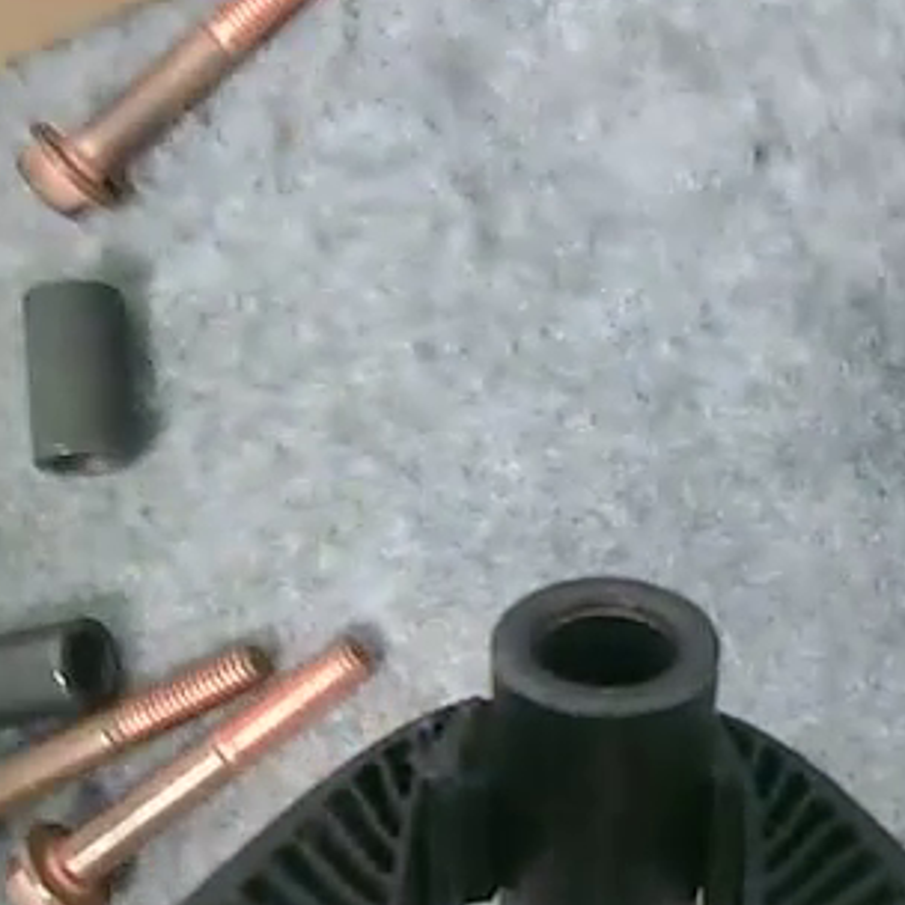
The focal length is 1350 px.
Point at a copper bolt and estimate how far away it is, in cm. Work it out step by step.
Location: (75, 171)
Opposite edges: (36, 189), (308, 2)
Apparent size = √((308 − 36)² + (189 − 2)²) = 330 px
Actual size ≈ 6.3 cm
Depth = focal length × actual size / apparent size = 1350 × 6.3 / 330 = 25.8 cm
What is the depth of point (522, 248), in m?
0.247
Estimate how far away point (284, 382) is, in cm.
25.5
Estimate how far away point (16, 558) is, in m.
0.264
